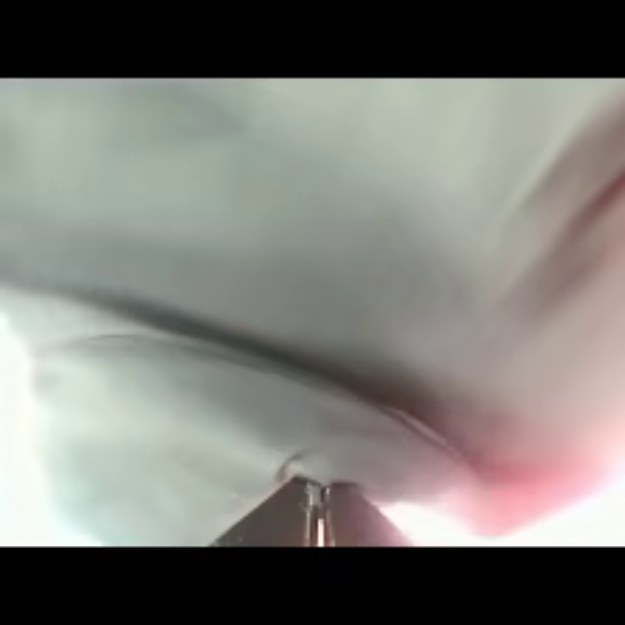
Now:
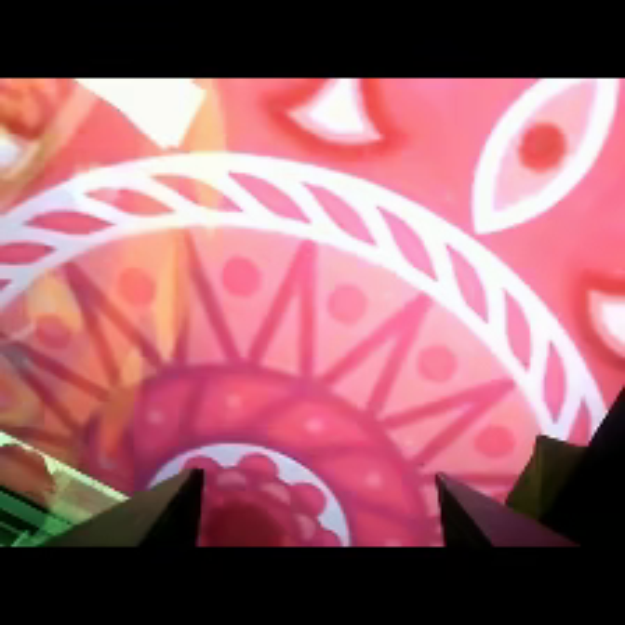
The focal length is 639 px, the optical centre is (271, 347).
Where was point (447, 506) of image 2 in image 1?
on the gripper
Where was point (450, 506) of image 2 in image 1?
on the gripper
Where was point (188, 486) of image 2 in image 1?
on the gripper
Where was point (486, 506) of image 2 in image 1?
on the gripper
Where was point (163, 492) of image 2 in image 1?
on the gripper
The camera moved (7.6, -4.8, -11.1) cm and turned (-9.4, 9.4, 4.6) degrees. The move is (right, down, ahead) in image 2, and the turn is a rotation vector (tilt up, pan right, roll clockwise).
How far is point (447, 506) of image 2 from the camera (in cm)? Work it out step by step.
Same point in image 1: it moves with the camera, so can't triangulate
Estimated depth: about 15.0 cm
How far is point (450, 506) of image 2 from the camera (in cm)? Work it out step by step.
Same point in image 1: it moves with the camera, so can't triangulate
Estimated depth: about 14.8 cm
